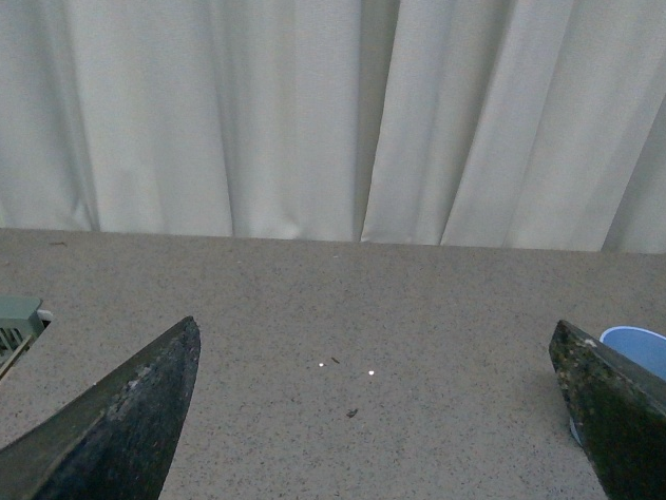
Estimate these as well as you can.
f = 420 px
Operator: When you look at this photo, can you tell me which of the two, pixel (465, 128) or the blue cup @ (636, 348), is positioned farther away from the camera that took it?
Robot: Pixel (465, 128).
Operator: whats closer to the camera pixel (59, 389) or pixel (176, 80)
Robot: Pixel (59, 389).
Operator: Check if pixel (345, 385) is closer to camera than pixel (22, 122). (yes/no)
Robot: Yes.
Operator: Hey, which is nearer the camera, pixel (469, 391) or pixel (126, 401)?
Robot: Pixel (126, 401).
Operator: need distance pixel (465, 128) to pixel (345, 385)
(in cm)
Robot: About 37.4 centimeters.
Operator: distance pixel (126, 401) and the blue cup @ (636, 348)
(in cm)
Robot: About 43.4 centimeters.
